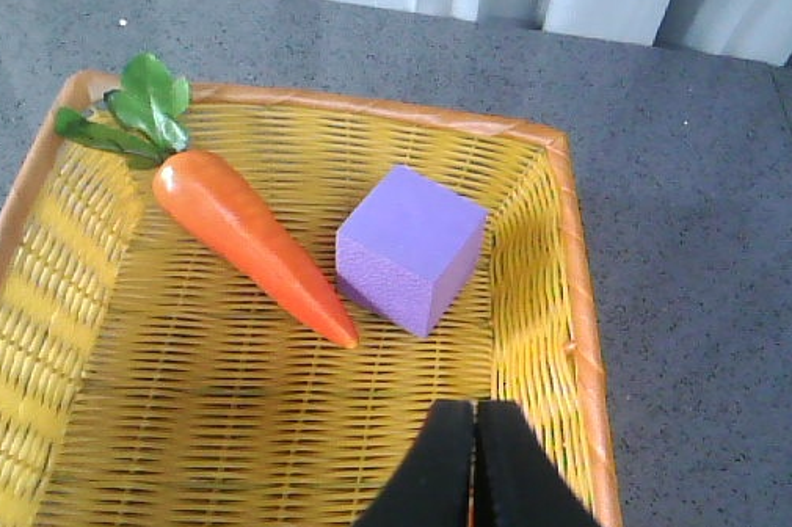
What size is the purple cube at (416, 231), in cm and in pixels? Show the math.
True span: about 7.9 cm
Endpoints: (373, 311), (441, 186)
Span in pixels = sqrt((441 - 373)^2 + (311 - 186)^2) = 142 px
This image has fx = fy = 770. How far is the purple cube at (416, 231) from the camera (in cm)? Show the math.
Depth = focal length * true span / span in pixels = 770 * 7.9 / 142 = 42.8 cm
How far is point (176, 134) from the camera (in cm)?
41.7
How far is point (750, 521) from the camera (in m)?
0.42
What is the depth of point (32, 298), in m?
0.36
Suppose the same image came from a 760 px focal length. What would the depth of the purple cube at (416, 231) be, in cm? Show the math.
Depth = focal length * true span / span in pixels = 760 * 7.9 / 142 = 42.3 cm
